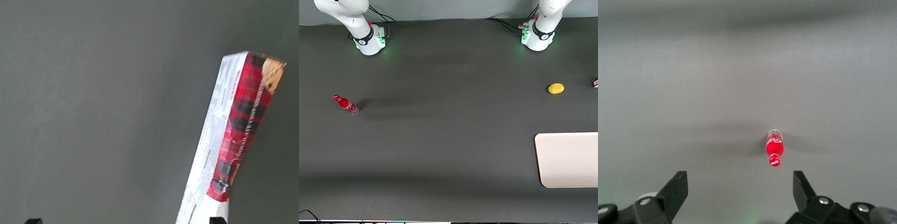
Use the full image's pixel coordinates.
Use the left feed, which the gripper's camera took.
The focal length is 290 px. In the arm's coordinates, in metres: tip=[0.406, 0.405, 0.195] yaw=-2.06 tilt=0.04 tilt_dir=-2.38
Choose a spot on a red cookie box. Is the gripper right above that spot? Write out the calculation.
Red cookie box: at (231, 159)
Going straight down, the gripper lands at: (128, 142)
Gap right in the picture ≈ 0.099 m
Gap up in the picture ≈ 0.002 m
Picture right, in the arm's axes = (cos(yaw), sin(yaw)) = (cos(-2.06), sin(-2.06)) = (-0.470, -0.883)
Picture up, in the arm's axes = (-sin(yaw), cos(yaw)) = (0.883, -0.470)
Move = gap right × picture right + gap up × picture up = 0.099 × (-0.470, -0.883) + 0.002 × (0.883, -0.470) = (-0.045, -0.088) m
New position = tip + move = (0.406, 0.405) + (-0.045, -0.088) = (0.361, 0.317) m
Length of the move = √((-0.045)² + (-0.088)²) = 0.099 m
Lined up (within 0.02 m)? 0.099 ≥ 0.02, so no
